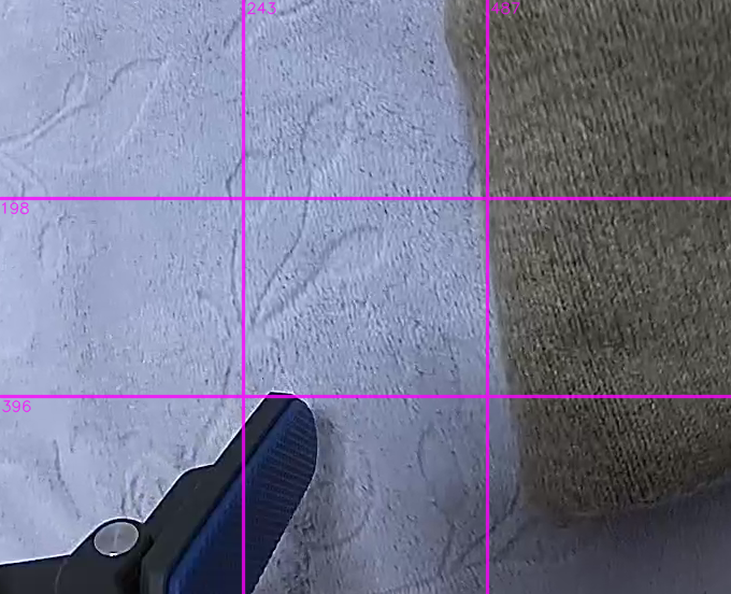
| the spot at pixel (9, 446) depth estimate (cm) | 15.5 |
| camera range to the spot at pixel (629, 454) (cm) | 11.2 |
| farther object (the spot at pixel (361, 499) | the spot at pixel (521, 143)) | spot at pixel (361, 499) |
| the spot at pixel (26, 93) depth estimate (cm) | 15.0 |
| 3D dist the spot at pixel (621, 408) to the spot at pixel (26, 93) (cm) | 15.6 |
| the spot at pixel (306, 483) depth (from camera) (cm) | 12.6 |
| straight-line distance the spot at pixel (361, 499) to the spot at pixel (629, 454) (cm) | 5.4 |
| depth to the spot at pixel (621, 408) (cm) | 11.0 |
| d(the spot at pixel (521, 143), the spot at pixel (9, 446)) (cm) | 14.7 |
